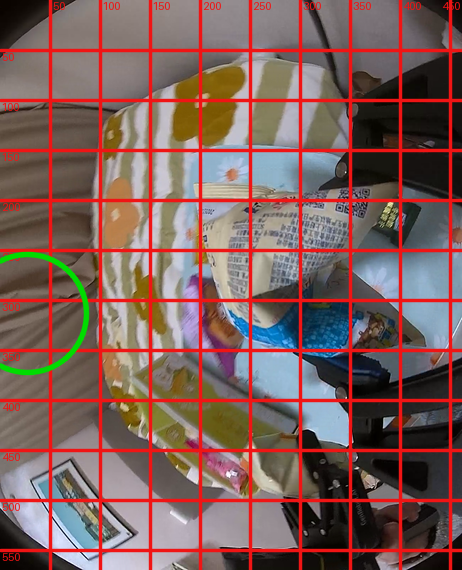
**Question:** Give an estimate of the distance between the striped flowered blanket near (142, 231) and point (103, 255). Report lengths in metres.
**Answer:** 0.342 meters

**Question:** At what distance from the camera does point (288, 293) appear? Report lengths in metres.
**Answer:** 0.084 meters

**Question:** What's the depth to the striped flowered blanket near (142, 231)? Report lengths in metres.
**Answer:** 0.724 meters

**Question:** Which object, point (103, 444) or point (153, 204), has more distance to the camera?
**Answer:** point (103, 444)

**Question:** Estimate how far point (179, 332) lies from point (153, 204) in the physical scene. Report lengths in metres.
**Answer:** 0.464 meters

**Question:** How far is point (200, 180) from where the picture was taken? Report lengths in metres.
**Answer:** 0.324 meters

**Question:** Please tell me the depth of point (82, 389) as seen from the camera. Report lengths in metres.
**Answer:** 1.186 meters

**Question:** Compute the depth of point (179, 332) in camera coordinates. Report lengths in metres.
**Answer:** 0.759 meters

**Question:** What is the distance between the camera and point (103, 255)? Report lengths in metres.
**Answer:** 0.884 meters

